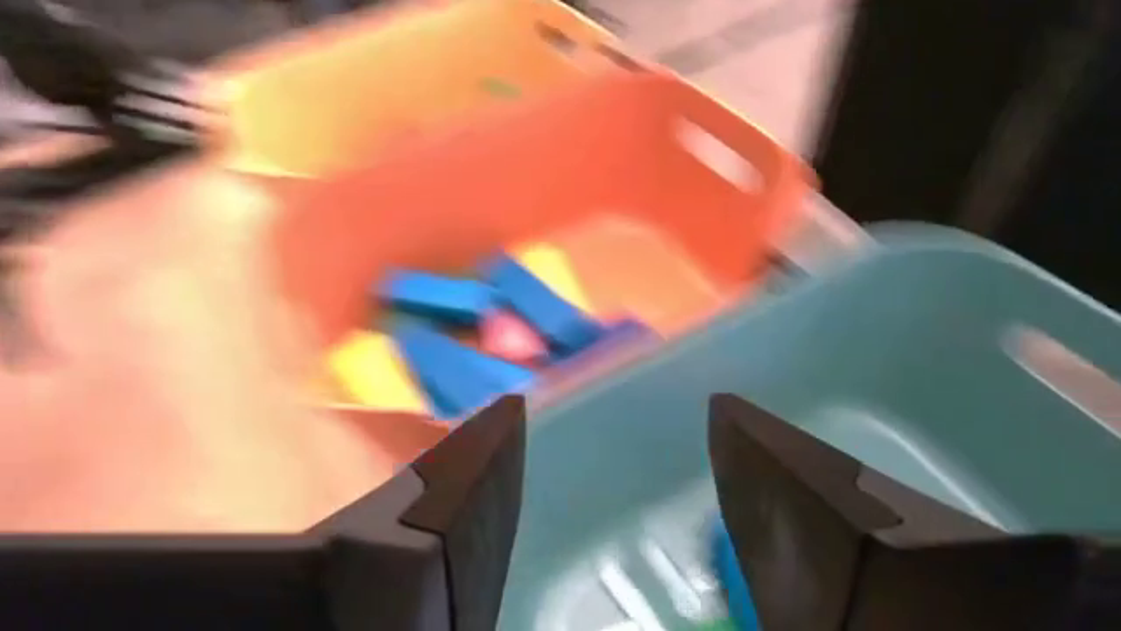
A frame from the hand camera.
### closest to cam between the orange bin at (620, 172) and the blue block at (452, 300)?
the blue block

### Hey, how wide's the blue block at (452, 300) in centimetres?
roughly 2.7 centimeters

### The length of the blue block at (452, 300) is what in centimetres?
roughly 7.9 centimeters

